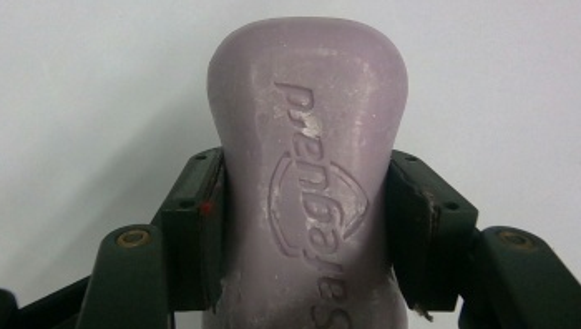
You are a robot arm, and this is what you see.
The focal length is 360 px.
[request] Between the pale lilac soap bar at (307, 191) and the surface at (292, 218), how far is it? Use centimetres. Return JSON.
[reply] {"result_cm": 0.7}
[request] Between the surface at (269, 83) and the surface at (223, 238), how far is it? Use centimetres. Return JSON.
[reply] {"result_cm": 3.8}
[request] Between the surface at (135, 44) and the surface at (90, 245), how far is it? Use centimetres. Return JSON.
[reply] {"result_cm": 10.4}
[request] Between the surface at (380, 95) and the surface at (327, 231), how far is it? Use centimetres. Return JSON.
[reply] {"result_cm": 3.3}
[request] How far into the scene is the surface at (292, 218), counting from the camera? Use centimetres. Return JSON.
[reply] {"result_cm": 7.9}
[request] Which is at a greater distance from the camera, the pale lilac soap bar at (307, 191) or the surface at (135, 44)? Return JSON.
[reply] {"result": "surface at (135, 44)"}
